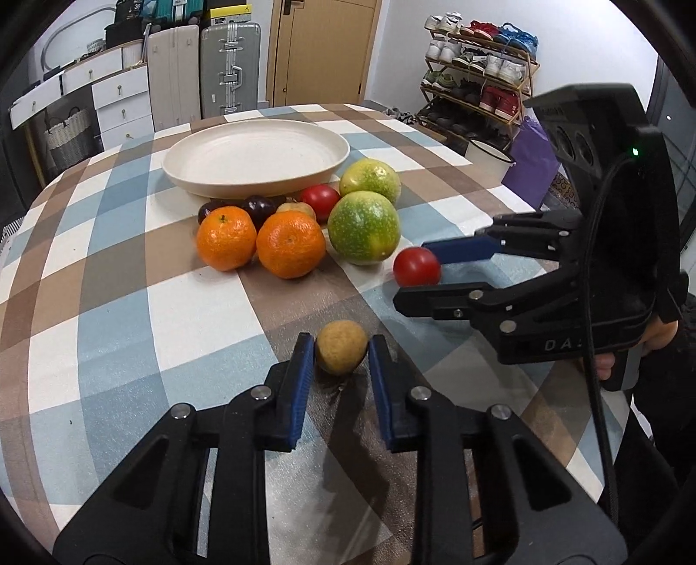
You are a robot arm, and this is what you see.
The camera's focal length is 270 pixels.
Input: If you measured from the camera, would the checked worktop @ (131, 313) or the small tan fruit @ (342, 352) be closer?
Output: the small tan fruit
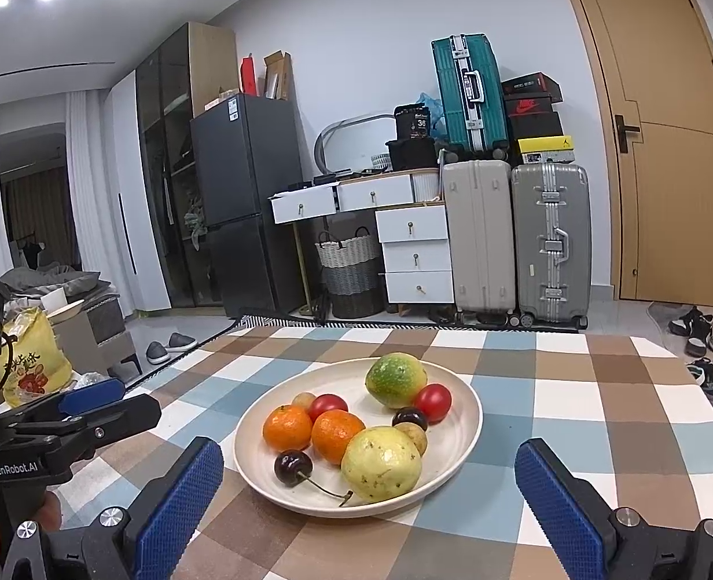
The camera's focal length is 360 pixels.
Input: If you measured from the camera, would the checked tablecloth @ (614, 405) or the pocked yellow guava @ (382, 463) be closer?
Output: the pocked yellow guava
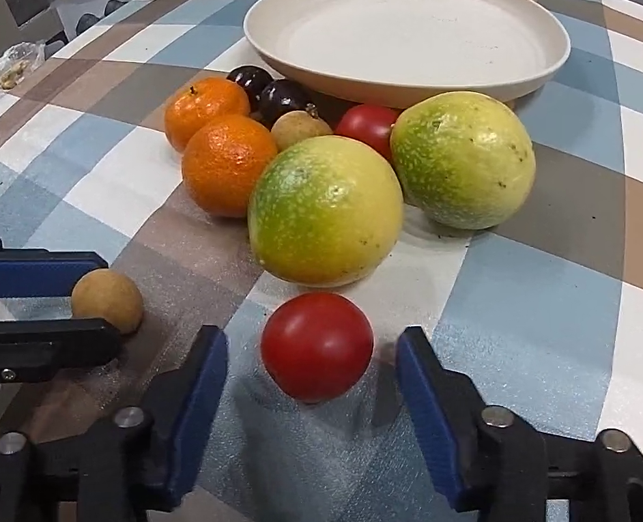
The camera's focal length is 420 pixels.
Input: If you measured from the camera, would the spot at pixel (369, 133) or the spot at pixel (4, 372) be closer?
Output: the spot at pixel (4, 372)
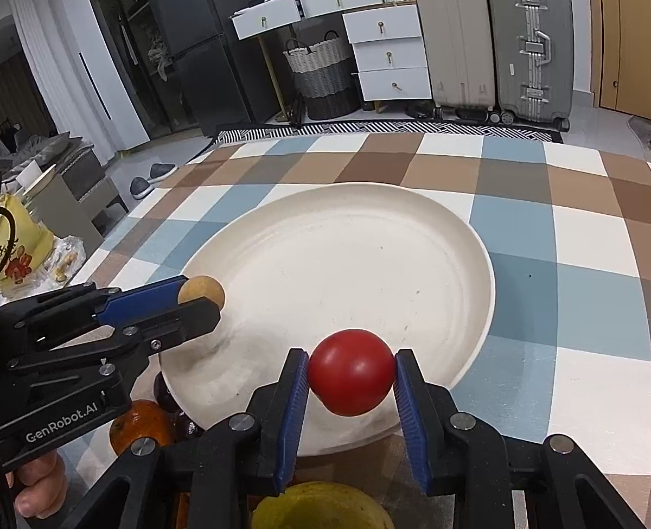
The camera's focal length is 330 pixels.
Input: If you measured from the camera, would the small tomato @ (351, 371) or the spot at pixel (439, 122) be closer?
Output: the small tomato @ (351, 371)
